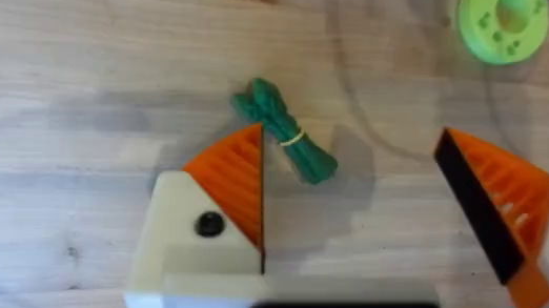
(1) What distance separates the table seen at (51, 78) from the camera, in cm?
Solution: Maybe 26 centimeters.
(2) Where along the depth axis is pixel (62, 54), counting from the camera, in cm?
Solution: The camera is 27 centimeters from pixel (62, 54).
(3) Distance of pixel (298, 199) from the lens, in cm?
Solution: Maybe 32 centimeters.
